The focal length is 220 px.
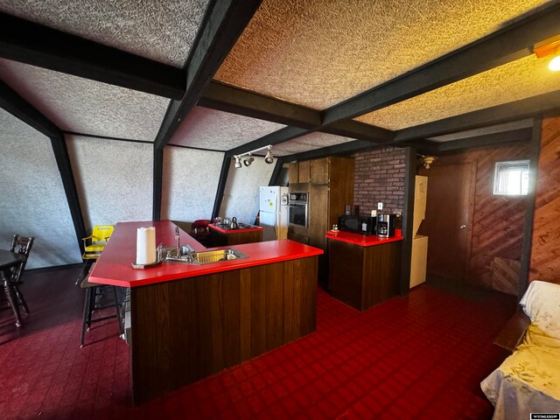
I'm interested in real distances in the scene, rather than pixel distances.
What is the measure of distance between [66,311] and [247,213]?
393 centimetres

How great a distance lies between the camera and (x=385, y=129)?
2936 mm

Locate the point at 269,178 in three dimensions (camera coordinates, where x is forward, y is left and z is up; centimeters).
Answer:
(571, 28, 83)

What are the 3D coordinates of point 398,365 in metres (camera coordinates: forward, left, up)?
(2.02, -1.10, -1.43)

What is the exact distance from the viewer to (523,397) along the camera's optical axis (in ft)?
4.49

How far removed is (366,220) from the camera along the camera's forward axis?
3.38m

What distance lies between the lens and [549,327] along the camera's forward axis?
1857 millimetres

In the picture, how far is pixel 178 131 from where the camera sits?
3.12 metres

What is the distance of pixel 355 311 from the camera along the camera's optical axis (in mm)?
3006

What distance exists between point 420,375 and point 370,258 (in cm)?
135

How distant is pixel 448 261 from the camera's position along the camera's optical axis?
408 cm

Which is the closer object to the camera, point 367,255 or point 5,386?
point 5,386

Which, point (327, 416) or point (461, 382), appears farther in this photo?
point (461, 382)

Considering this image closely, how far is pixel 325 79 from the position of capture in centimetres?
164

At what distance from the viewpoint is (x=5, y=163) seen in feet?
9.94

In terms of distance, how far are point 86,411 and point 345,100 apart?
3194mm

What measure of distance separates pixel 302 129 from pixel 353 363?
248cm

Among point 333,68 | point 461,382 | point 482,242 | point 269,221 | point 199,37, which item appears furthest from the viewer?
point 269,221

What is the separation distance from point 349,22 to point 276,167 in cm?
447

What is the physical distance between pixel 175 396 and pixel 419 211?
394cm

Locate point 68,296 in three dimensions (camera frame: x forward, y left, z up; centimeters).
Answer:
(320, 309, -126)

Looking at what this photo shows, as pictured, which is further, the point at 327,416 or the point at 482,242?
the point at 482,242

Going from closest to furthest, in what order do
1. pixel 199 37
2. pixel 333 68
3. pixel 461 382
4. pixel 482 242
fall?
pixel 199 37 → pixel 333 68 → pixel 461 382 → pixel 482 242
